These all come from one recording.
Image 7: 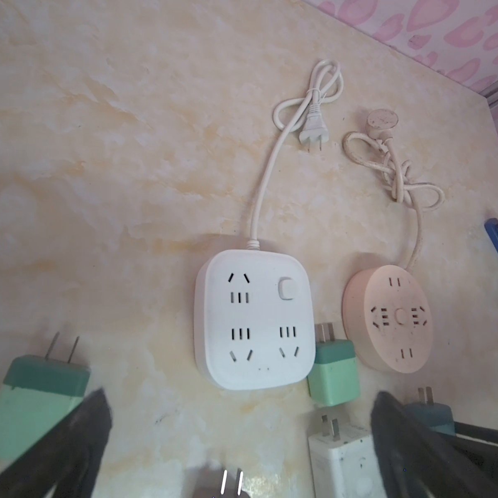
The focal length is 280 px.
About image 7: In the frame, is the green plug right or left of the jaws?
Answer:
right
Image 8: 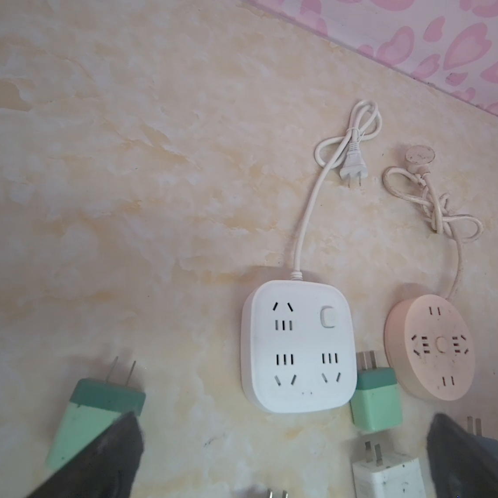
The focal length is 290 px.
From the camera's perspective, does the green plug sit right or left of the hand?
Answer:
right
